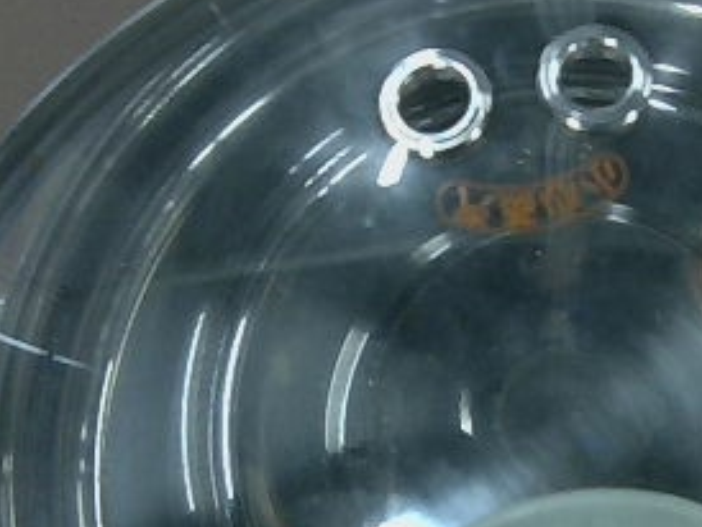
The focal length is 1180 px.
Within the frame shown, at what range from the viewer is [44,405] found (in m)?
0.228

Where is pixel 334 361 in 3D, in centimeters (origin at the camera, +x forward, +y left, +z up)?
(28.3, 0.4, -2.3)

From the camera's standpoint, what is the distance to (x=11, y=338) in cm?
21.5

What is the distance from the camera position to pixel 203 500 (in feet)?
0.872

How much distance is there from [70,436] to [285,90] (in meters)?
0.078

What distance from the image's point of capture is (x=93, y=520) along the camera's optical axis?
0.243m

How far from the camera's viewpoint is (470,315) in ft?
0.934

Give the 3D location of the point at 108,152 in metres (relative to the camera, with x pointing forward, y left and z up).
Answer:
(0.210, 0.040, 0.019)

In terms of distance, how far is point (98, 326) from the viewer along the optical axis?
0.763ft

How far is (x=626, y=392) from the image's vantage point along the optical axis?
280 mm

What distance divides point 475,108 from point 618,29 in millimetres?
35

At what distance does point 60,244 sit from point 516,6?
0.092 m

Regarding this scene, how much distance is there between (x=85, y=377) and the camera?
0.770 ft

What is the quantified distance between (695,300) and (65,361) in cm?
13.9

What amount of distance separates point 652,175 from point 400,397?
0.082 m

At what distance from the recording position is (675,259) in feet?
0.879

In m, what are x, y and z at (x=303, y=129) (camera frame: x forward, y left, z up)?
(0.239, 0.009, 0.026)

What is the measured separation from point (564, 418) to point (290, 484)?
0.222 feet
